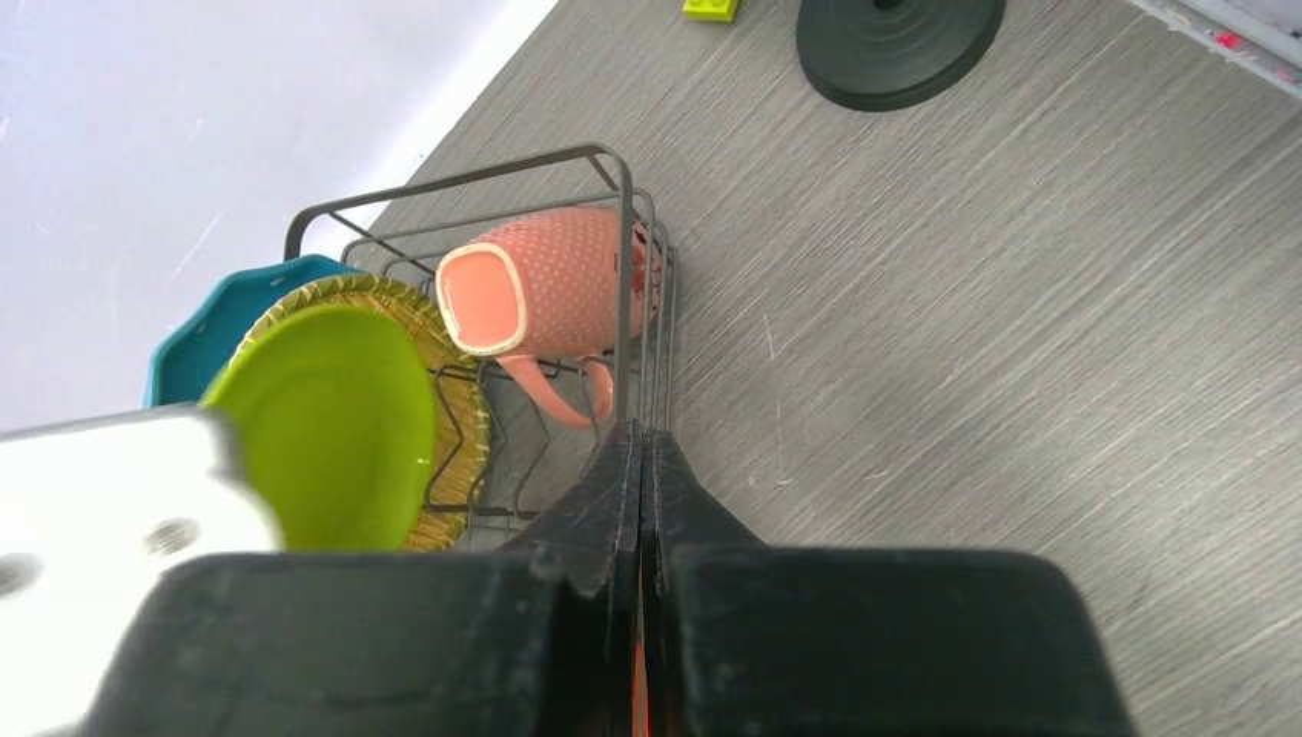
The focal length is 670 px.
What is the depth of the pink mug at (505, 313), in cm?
31.8
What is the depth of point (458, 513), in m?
0.412
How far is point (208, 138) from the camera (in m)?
0.461
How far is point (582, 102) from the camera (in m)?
0.468
